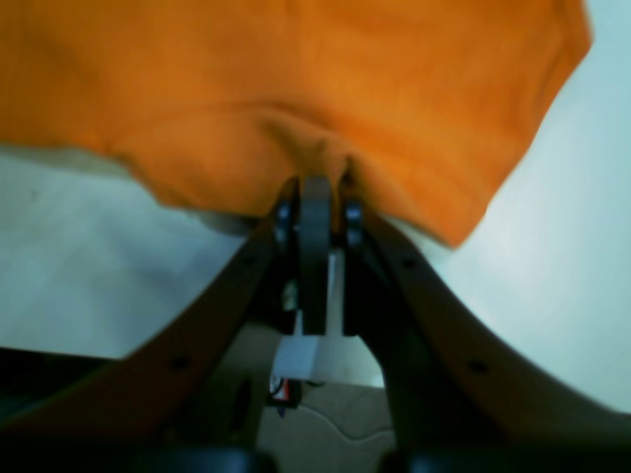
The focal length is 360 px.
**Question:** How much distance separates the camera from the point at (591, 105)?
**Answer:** 170 mm

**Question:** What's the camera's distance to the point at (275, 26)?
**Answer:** 165 mm

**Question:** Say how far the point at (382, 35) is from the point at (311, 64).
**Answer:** 35 mm

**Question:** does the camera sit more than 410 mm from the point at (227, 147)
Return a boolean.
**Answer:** false

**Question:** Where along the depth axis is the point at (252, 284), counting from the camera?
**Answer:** 78 mm

